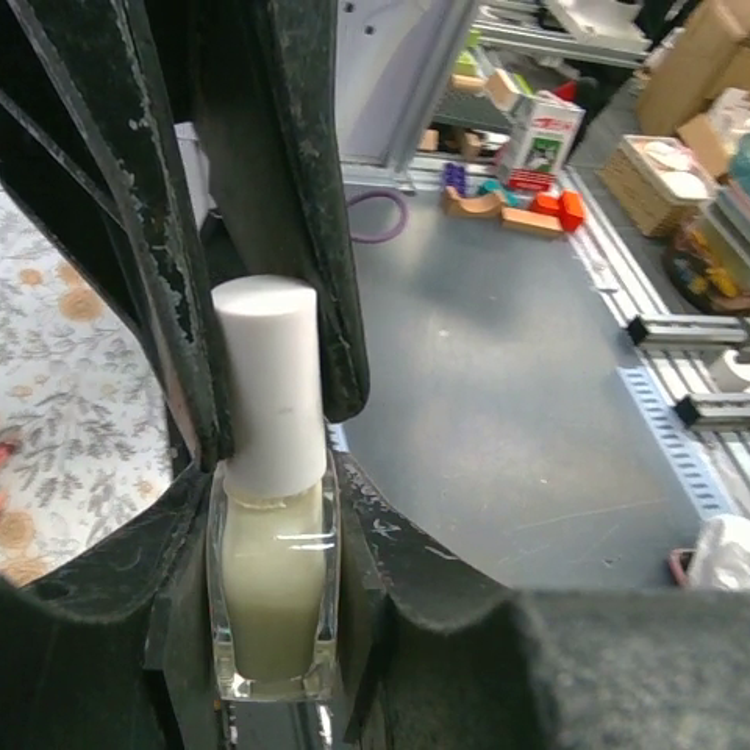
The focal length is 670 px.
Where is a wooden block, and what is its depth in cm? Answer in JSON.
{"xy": [528, 222], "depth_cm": 83.1}
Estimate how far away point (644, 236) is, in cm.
248.7
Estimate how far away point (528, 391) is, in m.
0.675
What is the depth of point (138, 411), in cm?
55.6
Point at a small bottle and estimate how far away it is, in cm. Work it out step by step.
Pixel: (271, 550)
Edge pixels: (272, 277), (272, 699)
Size in pixels = 699 − 277 = 422 px
True size ≈ 6.7 cm
Depth = focal length × true size / size in pixels = 670 × 6.7 / 422 = 10.6 cm
